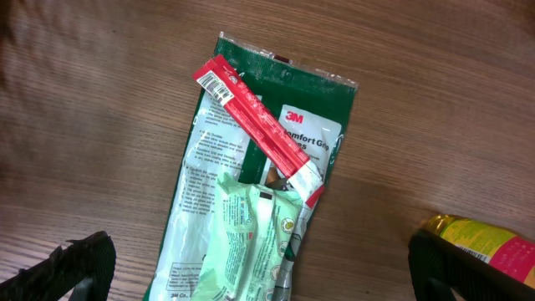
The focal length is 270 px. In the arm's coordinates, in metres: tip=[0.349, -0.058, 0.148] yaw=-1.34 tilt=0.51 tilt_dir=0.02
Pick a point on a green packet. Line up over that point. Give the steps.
Green packet: at (257, 210)
Going straight down, the gripper lands at: (249, 199)
Error right in the image ≈ 0.006 m
Error up in the image ≈ -0.009 m
Image right, in the arm's axes = (cos(yaw), sin(yaw)) = (cos(-1.34), sin(-1.34)) = (0.229, -0.973)
Image up, in the arm's axes = (-sin(yaw), cos(yaw)) = (0.973, 0.229)
Move = error right × image right + error up × image up = 0.006 × (0.229, -0.973) + (-0.009) × (0.973, 0.229) = (-0.007, -0.008) m
Goal = tip + move = (0.349, -0.058) + (-0.007, -0.008) = (0.342, -0.066) m
Length of the move = √((-0.007)² + (-0.008)²) = 0.011 m
Lined up already (within 0.02 m)? 0.011 < 0.02, so yes
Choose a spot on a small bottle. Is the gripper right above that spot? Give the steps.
Small bottle: at (496, 246)
Going straight down, the gripper lands at: (249, 199)
Error right in the image ≈ 0.195 m
Error up in the image ≈ -0.035 m
Image right, in the arm's axes = (cos(yaw), sin(yaw)) = (cos(-1.34), sin(-1.34)) = (0.229, -0.973)
Image up, in the arm's axes = (-sin(yaw), cos(yaw)) = (0.973, 0.229)
Move = error right × image right + error up × image up = 0.195 × (0.229, -0.973) + (-0.035) × (0.973, 0.229) = (0.011, -0.198) m
Goal = tip + move = (0.349, -0.058) + (0.011, -0.198) = (0.360, -0.256) m
Length of the move = √(0.011² + (-0.198)²) = 0.198 m
Lined up (within 0.02 m)? 0.198 ≥ 0.02, so no
